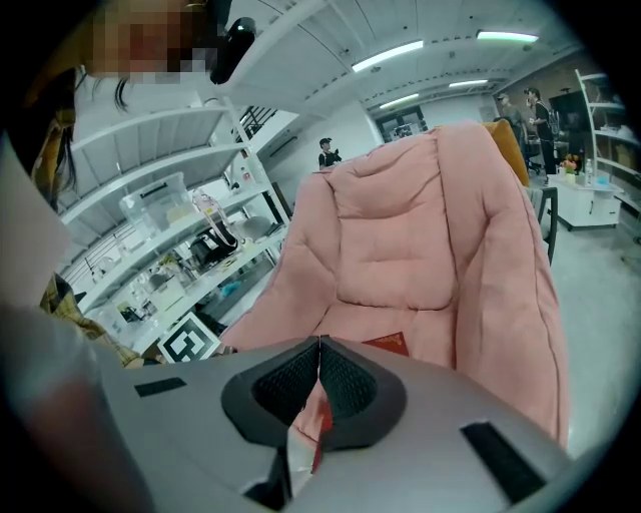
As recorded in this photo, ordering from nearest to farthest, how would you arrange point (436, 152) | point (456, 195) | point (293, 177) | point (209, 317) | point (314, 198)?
point (456, 195), point (436, 152), point (314, 198), point (209, 317), point (293, 177)

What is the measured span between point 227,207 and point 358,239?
1.00 metres

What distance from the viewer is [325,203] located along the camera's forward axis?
52.3cm

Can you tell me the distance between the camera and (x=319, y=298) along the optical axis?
0.46 metres

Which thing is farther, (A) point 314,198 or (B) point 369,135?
(B) point 369,135

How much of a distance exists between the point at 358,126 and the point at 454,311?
4.81 metres

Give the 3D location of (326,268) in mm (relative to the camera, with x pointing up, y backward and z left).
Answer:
(-29, -507, -18)

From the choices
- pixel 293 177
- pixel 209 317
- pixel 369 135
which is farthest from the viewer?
pixel 293 177

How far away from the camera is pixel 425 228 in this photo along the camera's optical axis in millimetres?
353

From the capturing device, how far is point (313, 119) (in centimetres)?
345.3

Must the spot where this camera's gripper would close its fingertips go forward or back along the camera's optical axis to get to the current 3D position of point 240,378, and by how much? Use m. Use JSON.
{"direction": "back", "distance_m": 0.052}

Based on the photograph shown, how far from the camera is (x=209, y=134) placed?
1067mm

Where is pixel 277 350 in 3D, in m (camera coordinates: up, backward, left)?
(-0.058, -0.087, 0.027)

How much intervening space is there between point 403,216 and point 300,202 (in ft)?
1.15

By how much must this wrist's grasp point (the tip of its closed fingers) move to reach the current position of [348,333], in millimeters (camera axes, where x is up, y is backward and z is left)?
(-143, -270, -79)

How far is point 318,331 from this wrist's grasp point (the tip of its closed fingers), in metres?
0.34

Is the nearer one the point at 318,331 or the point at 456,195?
the point at 456,195

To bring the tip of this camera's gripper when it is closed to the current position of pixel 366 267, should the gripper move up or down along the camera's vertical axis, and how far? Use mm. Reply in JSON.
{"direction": "up", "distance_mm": 29}

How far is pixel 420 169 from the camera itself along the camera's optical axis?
0.33 meters

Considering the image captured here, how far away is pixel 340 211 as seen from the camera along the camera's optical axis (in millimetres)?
521

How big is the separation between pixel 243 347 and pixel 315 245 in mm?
359

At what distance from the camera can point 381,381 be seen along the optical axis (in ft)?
0.19

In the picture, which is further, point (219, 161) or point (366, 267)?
point (219, 161)

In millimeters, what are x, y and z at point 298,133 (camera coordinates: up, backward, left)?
(3830, -3811, 662)

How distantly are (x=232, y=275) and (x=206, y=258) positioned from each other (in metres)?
0.54

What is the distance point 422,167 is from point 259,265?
178.2 centimetres

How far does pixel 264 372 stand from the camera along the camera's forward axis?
62 millimetres
